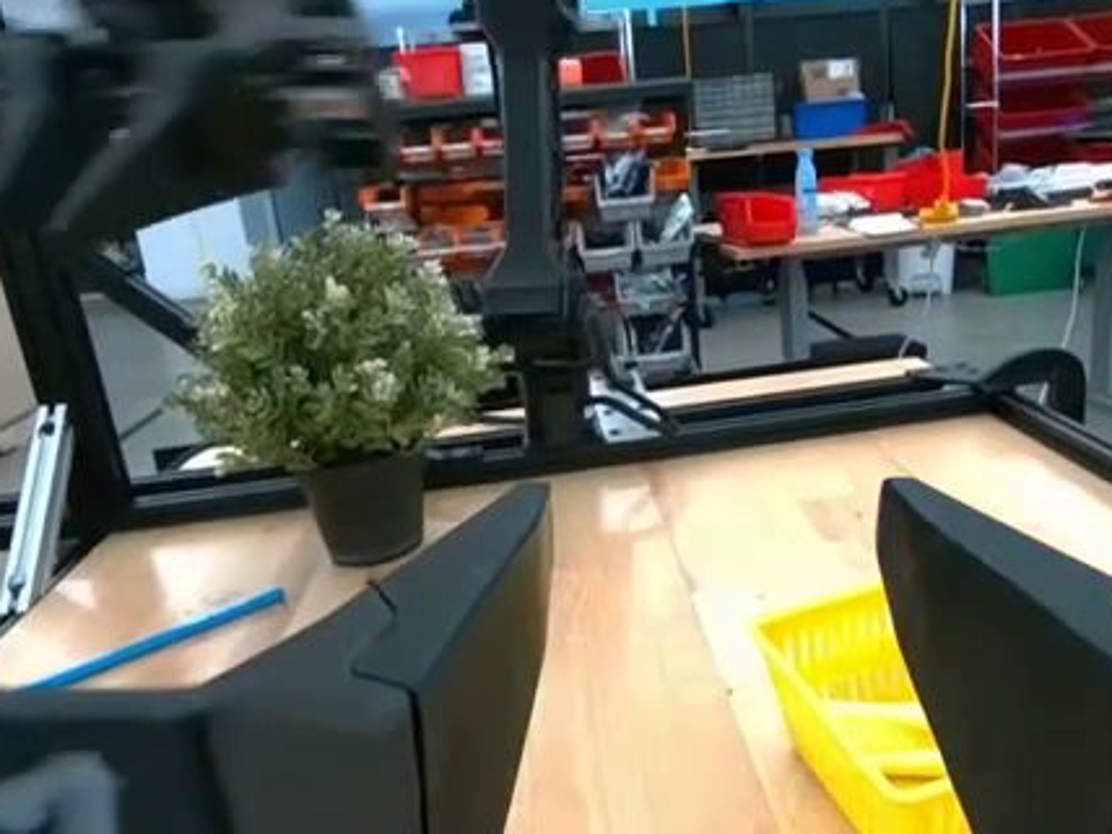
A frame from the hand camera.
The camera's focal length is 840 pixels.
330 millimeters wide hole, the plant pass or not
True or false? True.
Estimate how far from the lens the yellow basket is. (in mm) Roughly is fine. 343
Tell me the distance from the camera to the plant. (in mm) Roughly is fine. 491
